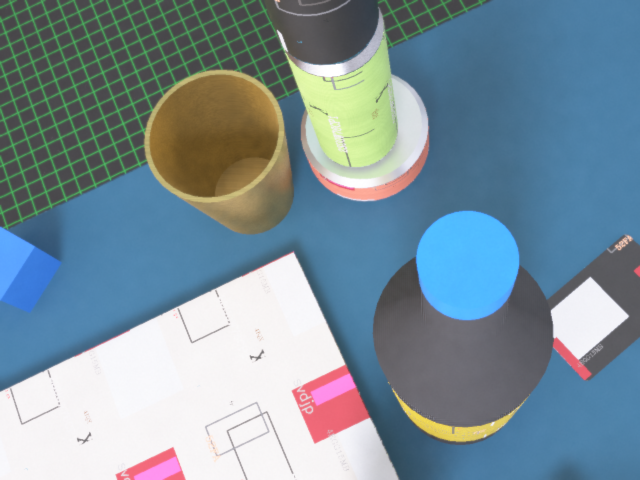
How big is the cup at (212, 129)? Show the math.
Physical size: about 10.2 cm
Opposite edges: (204, 72), (228, 227)
Size in pixels = sqrt((228 - 204)^2 + (227 - 72)^2) = 157 px
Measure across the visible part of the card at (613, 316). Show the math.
Physical size: about 5.3 cm
Opposite edges: (577, 274), (634, 340)
Size in pixels = sqrt((634 - 577)^2 + (340 - 274)^2) = 87 px
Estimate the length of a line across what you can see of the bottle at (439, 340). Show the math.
Physical size: about 7.4 cm
Opposite edges: (384, 371), (539, 287)
Size in pixels = sqrt((539 - 384)^2 + (371 - 287)^2) = 176 px
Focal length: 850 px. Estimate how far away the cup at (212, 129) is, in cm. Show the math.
Depth = focal length * physical size / size in pixels = 850 * 10.2 / 157 = 55.2 cm
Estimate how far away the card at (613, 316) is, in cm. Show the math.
Depth = focal length * physical size / size in pixels = 850 * 5.3 / 87 = 51.8 cm
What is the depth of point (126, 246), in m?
0.60
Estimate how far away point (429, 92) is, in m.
0.60
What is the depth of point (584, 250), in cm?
54.8
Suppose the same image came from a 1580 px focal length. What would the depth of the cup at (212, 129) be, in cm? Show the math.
Depth = focal length * physical size / size in pixels = 1580 * 10.2 / 157 = 102.6 cm
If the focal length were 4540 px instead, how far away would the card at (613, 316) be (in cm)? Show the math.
Depth = focal length * physical size / size in pixels = 4540 * 5.3 / 87 = 276.6 cm
